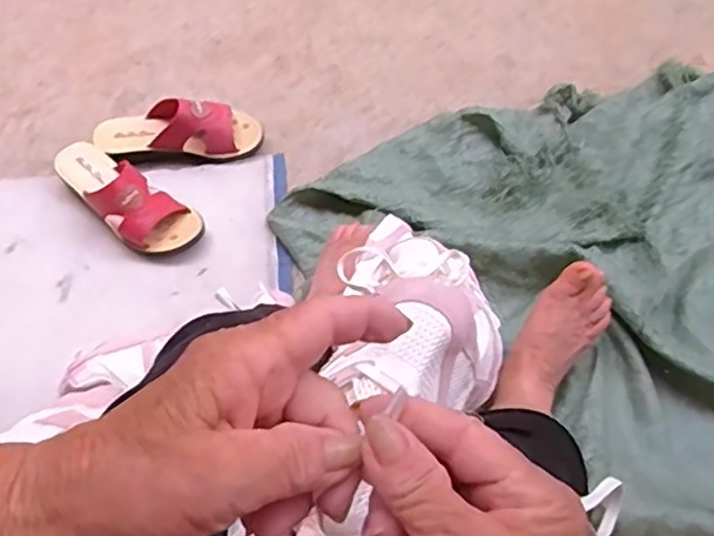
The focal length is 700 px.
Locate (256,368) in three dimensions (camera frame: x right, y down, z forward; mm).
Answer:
(-33, 33, 232)

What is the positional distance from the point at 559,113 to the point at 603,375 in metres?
0.380

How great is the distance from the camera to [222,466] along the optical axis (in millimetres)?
213

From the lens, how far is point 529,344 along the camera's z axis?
2.475 feet

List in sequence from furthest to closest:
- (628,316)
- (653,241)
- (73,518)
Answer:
(653,241), (628,316), (73,518)

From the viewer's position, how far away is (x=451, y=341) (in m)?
0.448

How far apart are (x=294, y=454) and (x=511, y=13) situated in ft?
3.489

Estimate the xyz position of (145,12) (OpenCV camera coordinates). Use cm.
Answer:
(-34.6, -41.7, 114.4)

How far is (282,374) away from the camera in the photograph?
240mm

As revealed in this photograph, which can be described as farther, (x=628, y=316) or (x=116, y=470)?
(x=628, y=316)

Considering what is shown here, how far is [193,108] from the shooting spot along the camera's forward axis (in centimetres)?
95.4

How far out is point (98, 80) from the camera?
1057 millimetres

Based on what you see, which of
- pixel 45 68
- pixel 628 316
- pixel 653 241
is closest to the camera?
pixel 628 316

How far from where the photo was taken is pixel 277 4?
1.156 metres

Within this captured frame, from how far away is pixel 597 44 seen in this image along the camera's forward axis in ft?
3.646

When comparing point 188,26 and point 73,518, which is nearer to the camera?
point 73,518

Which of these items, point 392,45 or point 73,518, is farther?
point 392,45

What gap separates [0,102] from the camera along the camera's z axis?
1049mm

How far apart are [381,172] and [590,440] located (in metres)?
0.441

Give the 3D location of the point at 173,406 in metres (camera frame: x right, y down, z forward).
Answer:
(-0.058, 0.043, 0.221)

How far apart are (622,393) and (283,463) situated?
0.693 m

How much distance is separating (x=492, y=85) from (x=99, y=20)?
64.3cm

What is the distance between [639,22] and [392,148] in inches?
19.24
